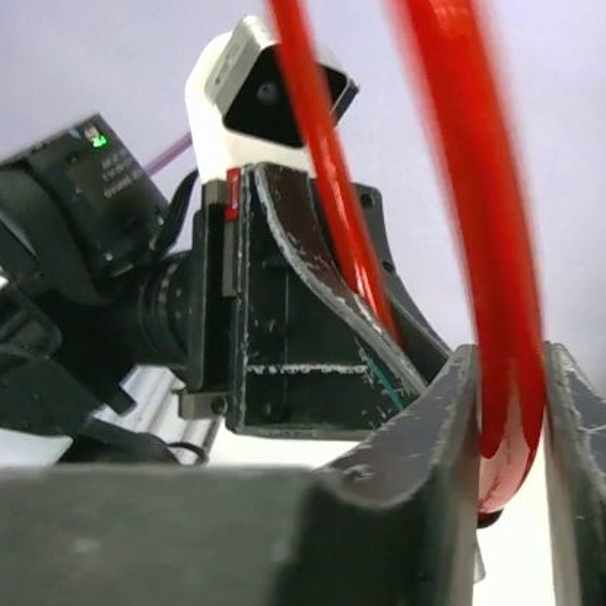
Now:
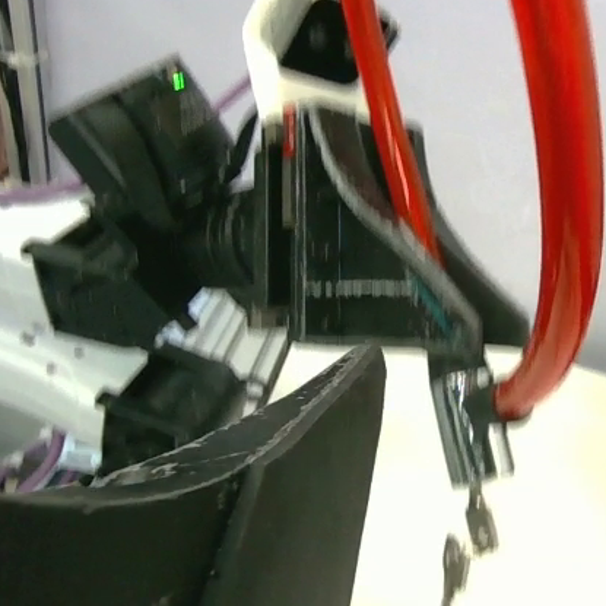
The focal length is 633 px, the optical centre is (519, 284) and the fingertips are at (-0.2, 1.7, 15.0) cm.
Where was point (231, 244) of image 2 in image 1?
[165, 319]
